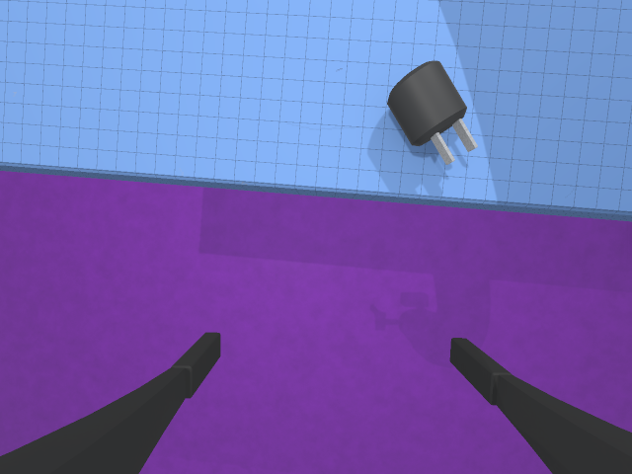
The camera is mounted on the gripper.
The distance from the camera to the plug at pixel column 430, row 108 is 116 mm.
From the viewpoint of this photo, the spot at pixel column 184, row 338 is 1049 mm away.
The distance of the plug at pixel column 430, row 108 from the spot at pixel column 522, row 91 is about 71 mm.
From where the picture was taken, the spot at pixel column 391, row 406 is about 1020 mm away.
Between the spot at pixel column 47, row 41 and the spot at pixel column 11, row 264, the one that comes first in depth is the spot at pixel column 47, row 41.
